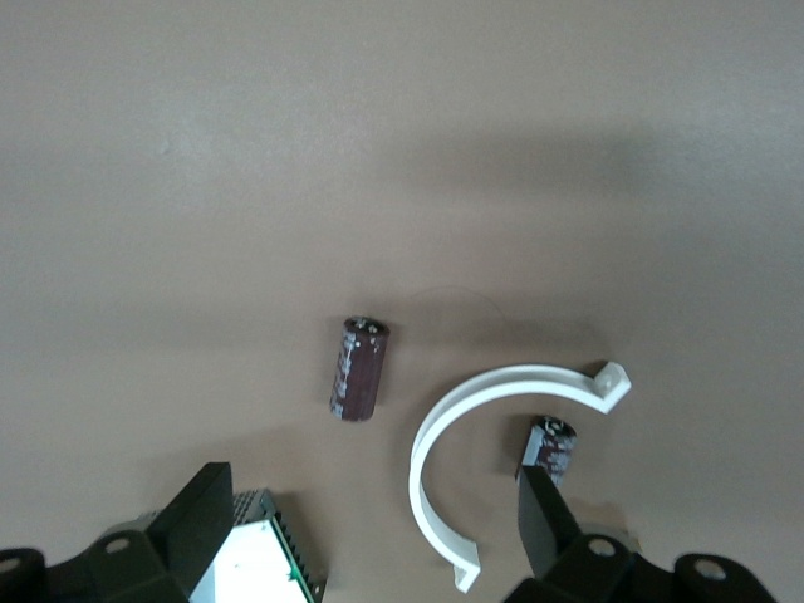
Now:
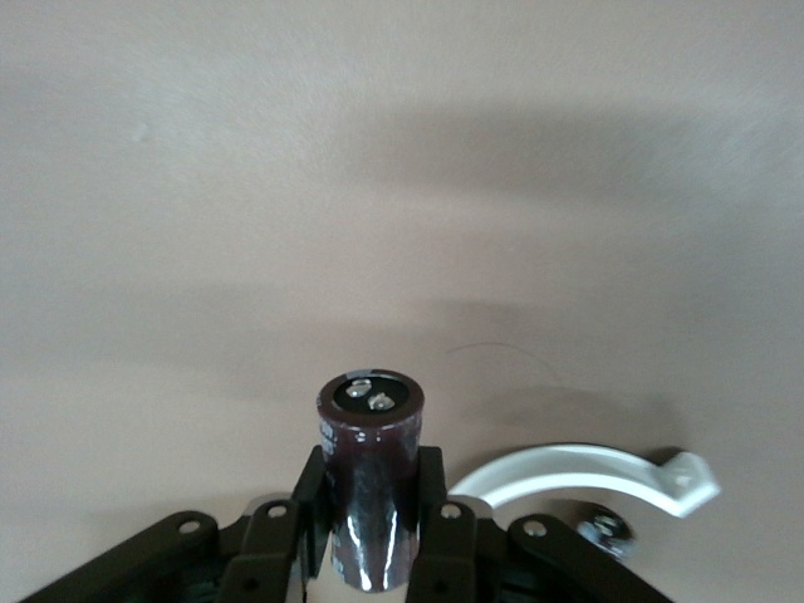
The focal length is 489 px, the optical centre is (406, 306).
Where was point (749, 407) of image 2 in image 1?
[657, 321]
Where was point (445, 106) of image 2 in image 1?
[388, 106]
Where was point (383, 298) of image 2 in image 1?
[358, 258]
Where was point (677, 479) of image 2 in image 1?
[603, 383]
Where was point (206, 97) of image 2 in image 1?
[211, 116]
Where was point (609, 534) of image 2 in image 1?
[554, 433]
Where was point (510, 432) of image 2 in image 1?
[470, 360]
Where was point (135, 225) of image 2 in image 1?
[164, 219]
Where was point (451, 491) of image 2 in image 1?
[429, 414]
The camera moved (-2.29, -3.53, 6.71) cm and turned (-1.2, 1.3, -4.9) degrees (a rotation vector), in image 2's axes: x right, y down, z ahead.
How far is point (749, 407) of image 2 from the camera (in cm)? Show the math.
Same point in image 1: (657, 321)
Lens distortion: small
With the camera's turn undone = (657, 321) rotated by (1.2, -1.3, 4.9) degrees = (641, 331)
Disparity in x = 641 − 749 = -108 px
Pixels from centre = 641 − 406 = 235 px
Depth = (focal length × move right − pixels from centre × move ahead) / disparity = (489 × (-2.29) − 235 × 6.71) / (-108) = (-1119.81 − 1576.85) / (-108) = -2696.66 / (-108) = 25.0 cm
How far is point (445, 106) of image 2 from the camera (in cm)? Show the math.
Same point in image 1: (388, 106)
Lens distortion: small
With the camera's turn undone = (388, 106) rotated by (1.2, -1.3, 4.9) degrees = (394, 93)
Disparity in x = 394 − 445 = -51 px
Pixels from centre = 394 − 406 = -12 px
Depth = (focal length × move right − pixels from centre × move ahead) / disparity = (489 × (-2.29) − (-12) × 6.71) / (-51) = (-1119.81 − (-80.52)) / (-51) = -1039.29 / (-51) = 20.4 cm
